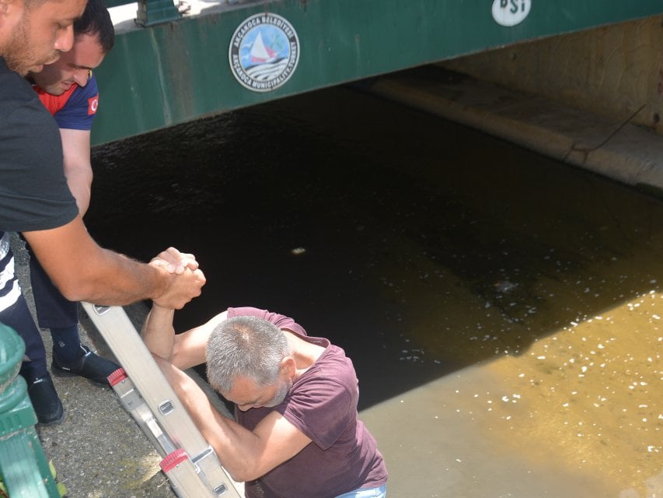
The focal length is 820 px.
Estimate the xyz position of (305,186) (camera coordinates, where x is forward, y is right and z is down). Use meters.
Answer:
(8.39, -0.26, -0.64)

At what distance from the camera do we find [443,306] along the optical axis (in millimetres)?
6207

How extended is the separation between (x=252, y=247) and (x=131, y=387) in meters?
5.04

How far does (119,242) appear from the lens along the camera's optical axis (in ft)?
24.3

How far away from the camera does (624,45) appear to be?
831 cm

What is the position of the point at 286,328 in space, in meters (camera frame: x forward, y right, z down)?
(2.91, -0.16, 0.28)

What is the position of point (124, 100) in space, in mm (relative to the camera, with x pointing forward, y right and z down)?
(4279, -1081, -774)

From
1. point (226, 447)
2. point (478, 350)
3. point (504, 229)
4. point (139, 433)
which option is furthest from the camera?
point (504, 229)

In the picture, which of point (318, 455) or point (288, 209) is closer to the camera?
point (318, 455)

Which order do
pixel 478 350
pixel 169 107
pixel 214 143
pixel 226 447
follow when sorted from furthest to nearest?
pixel 214 143, pixel 478 350, pixel 169 107, pixel 226 447

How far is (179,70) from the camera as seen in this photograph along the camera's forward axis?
4391 mm

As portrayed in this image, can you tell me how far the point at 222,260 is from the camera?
704 centimetres

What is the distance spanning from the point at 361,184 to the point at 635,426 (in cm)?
411

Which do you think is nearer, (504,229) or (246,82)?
(246,82)

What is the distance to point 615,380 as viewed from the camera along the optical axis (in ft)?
17.3

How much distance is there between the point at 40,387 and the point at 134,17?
222 cm

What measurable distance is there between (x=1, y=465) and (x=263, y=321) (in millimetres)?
1142

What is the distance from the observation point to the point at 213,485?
6.59ft

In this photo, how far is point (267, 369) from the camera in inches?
97.6

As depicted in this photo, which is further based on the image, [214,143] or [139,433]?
[214,143]

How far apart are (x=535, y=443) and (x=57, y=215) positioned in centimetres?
377

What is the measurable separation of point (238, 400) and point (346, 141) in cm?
722

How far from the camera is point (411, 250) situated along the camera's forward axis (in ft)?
22.9
